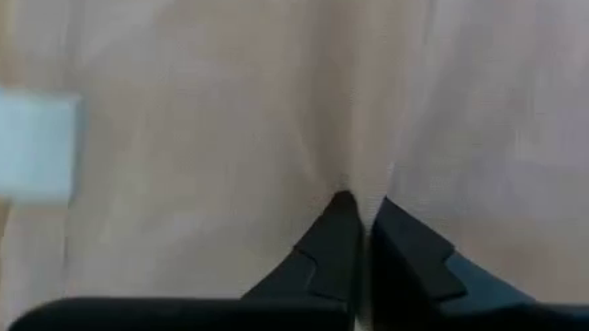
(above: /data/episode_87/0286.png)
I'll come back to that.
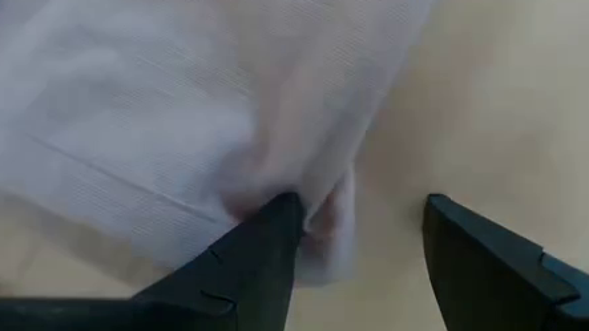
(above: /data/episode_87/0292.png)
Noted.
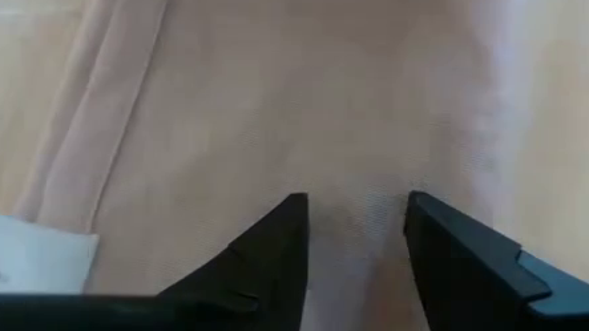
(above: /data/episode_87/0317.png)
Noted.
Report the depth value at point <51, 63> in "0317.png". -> 129 millimeters
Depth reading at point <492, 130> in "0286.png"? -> 100 millimeters
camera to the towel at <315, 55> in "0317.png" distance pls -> 124 millimeters
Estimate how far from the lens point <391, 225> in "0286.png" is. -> 85 millimeters
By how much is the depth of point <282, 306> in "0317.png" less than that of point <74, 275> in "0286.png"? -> 37 millimeters
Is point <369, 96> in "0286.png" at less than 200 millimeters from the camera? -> yep
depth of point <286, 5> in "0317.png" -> 127 millimeters
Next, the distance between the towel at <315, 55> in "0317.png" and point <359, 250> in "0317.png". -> 56 millimeters
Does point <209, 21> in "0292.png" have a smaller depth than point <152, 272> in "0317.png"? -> yep
